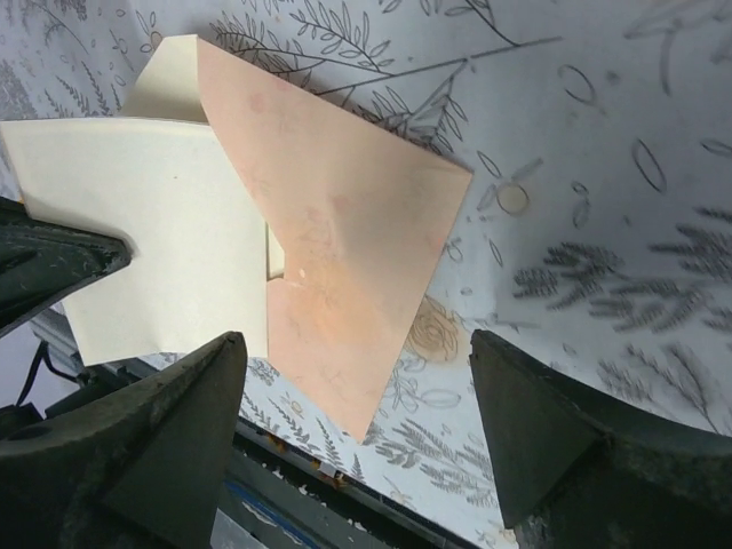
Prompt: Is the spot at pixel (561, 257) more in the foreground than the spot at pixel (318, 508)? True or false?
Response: true

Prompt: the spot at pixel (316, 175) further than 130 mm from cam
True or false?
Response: true

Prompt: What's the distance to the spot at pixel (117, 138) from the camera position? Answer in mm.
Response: 188 mm

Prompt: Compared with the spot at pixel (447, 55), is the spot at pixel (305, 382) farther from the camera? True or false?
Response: true

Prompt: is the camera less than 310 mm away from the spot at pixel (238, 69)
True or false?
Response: true

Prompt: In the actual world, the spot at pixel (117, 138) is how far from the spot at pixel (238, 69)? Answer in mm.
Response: 57 mm

